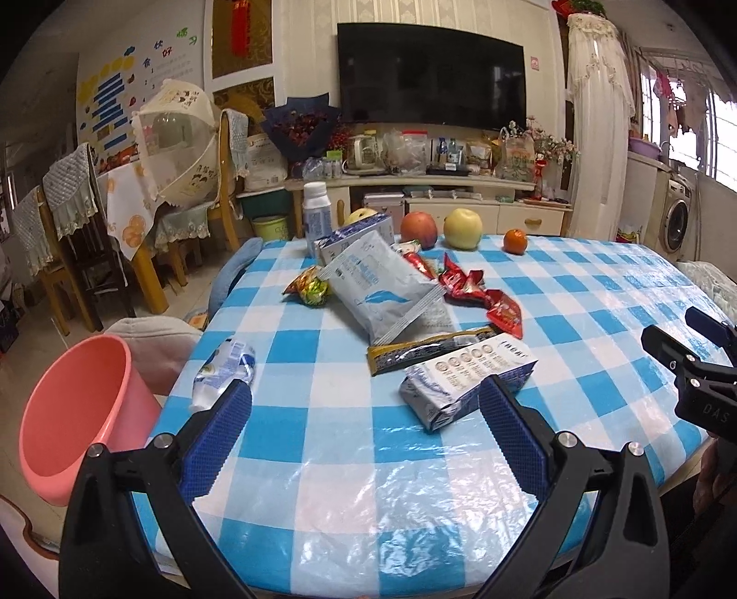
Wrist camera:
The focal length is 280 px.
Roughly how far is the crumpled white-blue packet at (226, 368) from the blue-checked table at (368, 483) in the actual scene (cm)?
16.7

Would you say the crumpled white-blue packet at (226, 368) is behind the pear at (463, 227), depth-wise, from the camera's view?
no

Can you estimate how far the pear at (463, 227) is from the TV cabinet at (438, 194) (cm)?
110.9

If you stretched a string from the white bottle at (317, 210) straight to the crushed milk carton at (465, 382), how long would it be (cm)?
37.5

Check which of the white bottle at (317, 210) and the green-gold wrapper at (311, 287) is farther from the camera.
white bottle

